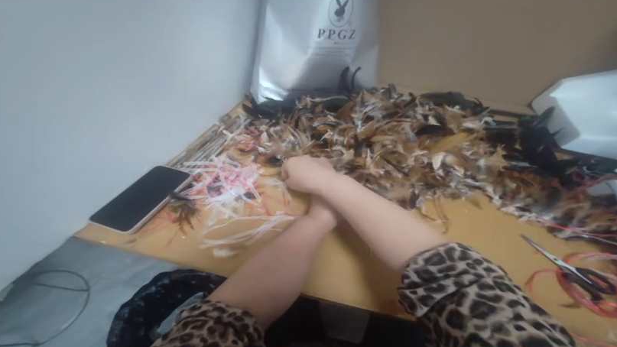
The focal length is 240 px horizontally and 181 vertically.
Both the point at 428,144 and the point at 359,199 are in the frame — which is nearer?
the point at 359,199

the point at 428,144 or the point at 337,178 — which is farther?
the point at 428,144

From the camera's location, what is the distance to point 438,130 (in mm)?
460

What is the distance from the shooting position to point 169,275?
633 millimetres

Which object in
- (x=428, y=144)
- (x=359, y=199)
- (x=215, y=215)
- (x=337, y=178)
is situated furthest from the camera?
(x=428, y=144)

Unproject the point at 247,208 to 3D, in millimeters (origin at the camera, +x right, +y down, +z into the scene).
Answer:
(-105, 80, 401)

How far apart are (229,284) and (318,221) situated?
0.496 feet

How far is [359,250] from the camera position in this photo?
13.96 inches

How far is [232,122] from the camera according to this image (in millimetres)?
595

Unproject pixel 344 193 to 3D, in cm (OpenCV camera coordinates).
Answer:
(4.5, 3.4, 30.6)

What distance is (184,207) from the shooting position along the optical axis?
14.54 inches

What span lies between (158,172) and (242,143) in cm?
18.2

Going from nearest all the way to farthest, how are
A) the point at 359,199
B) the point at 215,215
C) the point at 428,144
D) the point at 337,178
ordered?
the point at 359,199, the point at 337,178, the point at 215,215, the point at 428,144

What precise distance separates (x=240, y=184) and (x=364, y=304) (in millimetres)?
309

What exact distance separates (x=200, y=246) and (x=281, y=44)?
1.796 ft

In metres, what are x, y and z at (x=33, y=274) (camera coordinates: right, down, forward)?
(-1.053, 0.509, 0.807)

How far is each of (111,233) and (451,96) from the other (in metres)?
0.860

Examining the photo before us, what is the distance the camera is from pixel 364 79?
641 mm

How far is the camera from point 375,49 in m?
0.632

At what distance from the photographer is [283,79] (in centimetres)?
59.8

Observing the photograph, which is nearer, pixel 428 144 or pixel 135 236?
pixel 135 236

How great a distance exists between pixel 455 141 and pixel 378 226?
279 millimetres

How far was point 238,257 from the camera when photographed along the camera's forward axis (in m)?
0.321
